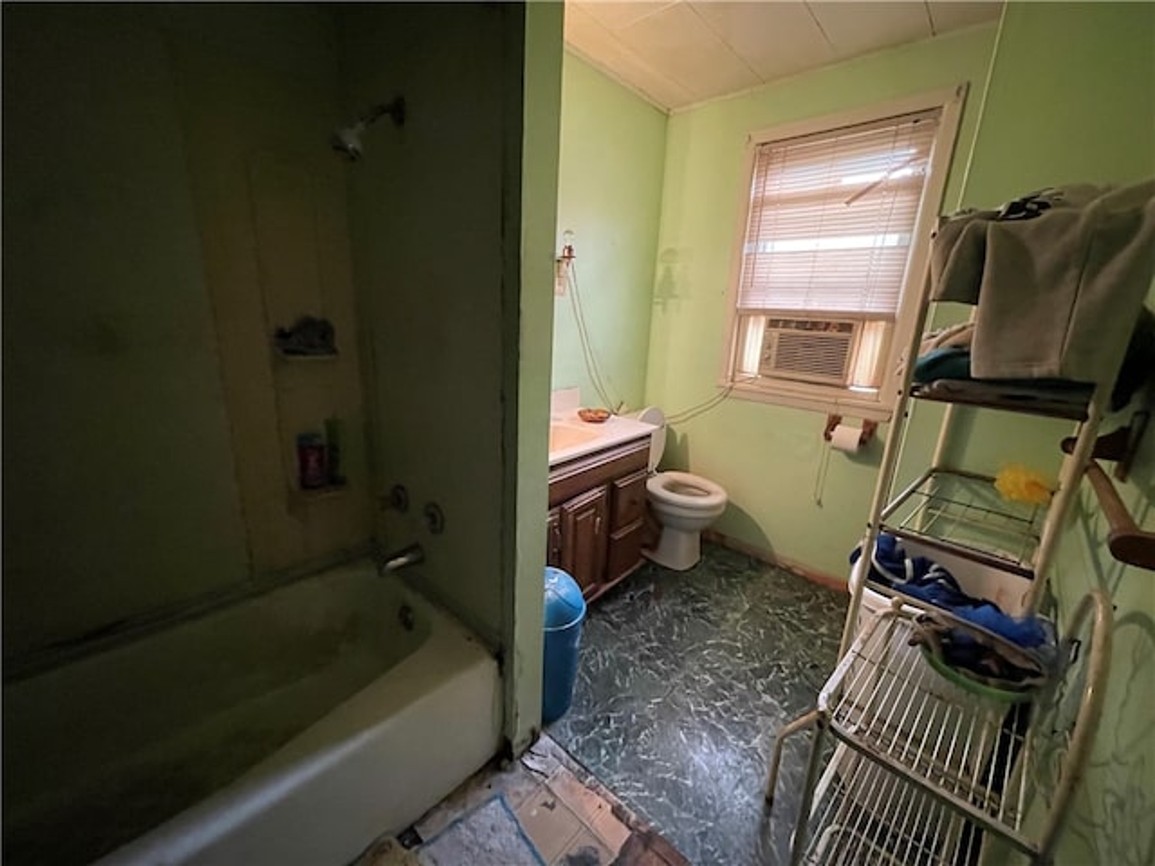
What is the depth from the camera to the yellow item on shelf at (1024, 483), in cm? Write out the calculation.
Edges: (994, 480), (1053, 492)
Actual span parallel to the image plane: about 17.8 cm
Span in the image = sqrt((1053 - 994)^2 + (492 - 480)^2) = 60 px
Focal length: about 460 px
Distance from the camera = focal length * actual span / span in the image = 460 * 17.8 / 60 = 136.5 cm
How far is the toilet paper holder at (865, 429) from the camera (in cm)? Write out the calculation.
Edges: (824, 426), (874, 435)
Actual span parallel to the image plane: about 23.4 cm
Span in the image = sqrt((874 - 824)^2 + (435 - 426)^2) = 51 px
Distance from the camera = focal length * actual span / span in the image = 460 * 23.4 / 51 = 211.1 cm
